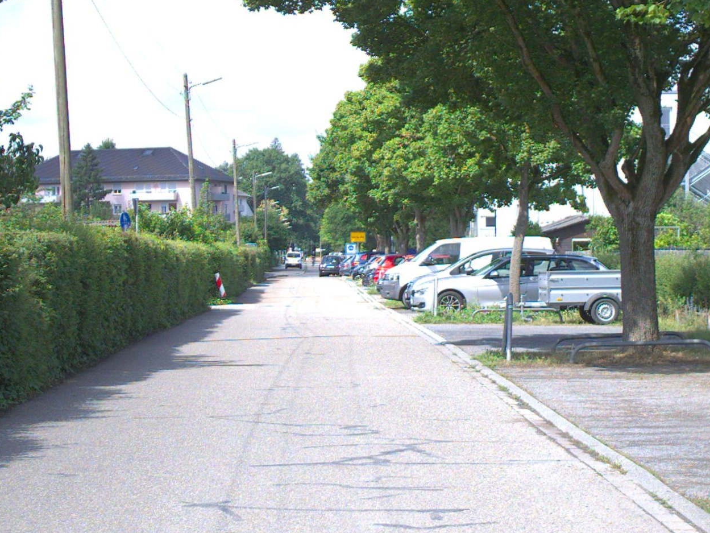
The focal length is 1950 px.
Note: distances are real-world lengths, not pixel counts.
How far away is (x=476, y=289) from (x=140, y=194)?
16.9 meters

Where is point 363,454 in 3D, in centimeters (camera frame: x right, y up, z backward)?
(6, -137, -1423)

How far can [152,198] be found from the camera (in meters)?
53.8

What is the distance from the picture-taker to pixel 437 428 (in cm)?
1630

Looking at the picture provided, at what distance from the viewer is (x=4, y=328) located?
17786 millimetres

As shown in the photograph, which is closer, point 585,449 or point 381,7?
point 585,449

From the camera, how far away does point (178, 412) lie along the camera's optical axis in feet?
58.0

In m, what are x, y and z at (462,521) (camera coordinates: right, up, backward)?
(0.60, -1.41, -10.84)

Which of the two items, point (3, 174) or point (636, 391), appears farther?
point (3, 174)

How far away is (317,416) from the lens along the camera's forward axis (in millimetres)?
17382

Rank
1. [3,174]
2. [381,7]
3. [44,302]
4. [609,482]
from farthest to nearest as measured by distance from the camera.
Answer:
[381,7] > [3,174] > [44,302] > [609,482]

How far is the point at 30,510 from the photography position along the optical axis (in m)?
11.2

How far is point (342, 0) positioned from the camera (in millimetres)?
28452

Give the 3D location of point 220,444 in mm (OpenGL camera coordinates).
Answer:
(-1037, -1365, -15029)

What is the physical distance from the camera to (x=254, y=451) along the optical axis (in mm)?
14515

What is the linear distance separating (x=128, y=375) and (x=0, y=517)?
11736 mm

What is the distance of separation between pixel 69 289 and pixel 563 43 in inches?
329

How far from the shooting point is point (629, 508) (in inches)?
448

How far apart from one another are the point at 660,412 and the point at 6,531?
29.2ft

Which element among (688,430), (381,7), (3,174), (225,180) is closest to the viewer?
(688,430)

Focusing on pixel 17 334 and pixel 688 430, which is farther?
pixel 17 334

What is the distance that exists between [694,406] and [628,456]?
461cm

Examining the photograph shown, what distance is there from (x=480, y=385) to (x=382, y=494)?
929 centimetres
